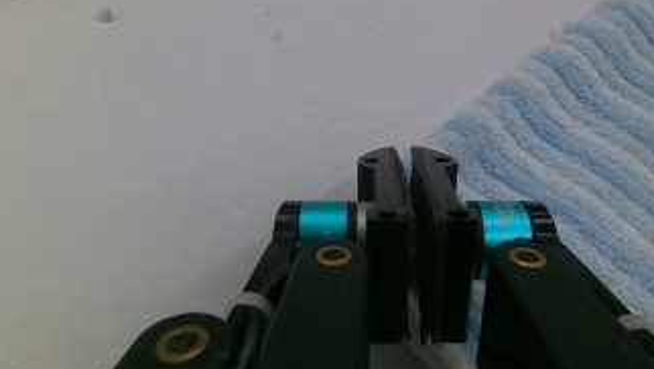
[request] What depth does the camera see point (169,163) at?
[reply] 0.126 m
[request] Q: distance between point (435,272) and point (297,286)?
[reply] 0.027 m
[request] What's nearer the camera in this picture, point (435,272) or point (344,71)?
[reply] point (435,272)
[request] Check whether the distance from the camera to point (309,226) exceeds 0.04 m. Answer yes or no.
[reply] yes
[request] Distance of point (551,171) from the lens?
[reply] 0.108 m
